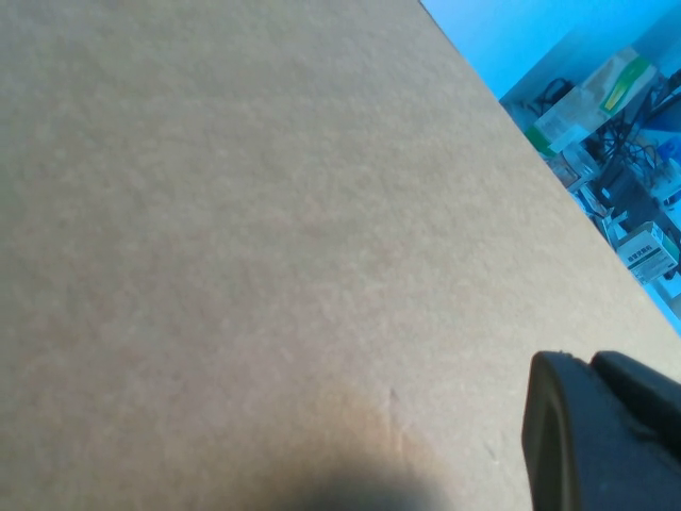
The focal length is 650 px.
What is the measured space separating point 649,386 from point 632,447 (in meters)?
0.019

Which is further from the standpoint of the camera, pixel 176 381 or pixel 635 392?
pixel 176 381

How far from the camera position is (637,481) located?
7.7 centimetres

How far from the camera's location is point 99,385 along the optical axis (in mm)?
136

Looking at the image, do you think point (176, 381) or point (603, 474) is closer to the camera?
point (603, 474)

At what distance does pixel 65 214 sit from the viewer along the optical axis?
6.06 inches

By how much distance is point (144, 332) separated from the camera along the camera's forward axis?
5.84 inches

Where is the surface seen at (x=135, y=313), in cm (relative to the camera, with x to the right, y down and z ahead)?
(-4.8, 1.2, 15.0)

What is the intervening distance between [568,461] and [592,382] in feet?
0.070

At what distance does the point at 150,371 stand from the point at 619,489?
3.99 inches

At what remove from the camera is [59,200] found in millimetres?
155

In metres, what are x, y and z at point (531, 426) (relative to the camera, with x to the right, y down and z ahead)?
(0.033, 0.029, 0.115)

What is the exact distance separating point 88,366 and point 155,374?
0.047 feet

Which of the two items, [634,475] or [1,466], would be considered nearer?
[634,475]

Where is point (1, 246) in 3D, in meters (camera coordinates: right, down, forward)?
(-0.074, -0.003, 0.141)

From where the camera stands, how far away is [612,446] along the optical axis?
8.5cm

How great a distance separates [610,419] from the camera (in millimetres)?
92

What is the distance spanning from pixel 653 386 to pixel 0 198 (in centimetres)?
13.8

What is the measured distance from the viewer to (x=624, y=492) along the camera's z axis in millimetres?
75

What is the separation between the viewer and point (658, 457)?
0.274ft

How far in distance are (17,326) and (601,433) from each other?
112mm
